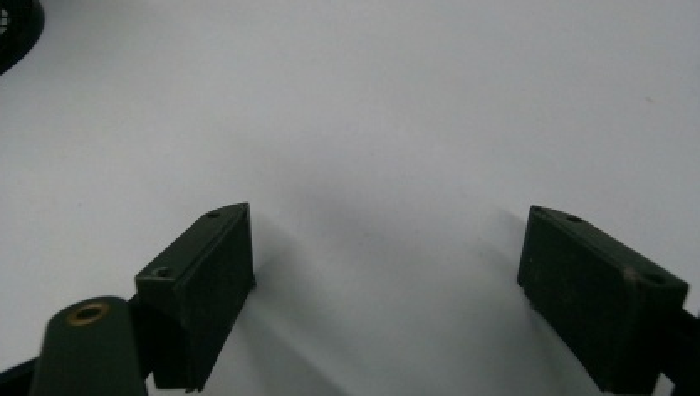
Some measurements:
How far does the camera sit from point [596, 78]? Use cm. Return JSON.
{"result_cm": 14.1}
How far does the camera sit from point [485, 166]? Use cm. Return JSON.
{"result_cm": 10.9}
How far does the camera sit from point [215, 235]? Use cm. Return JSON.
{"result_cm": 7.2}
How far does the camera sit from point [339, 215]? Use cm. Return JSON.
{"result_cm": 10.0}
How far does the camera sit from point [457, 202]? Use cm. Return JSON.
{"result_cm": 10.2}
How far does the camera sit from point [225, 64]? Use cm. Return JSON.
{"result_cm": 14.1}
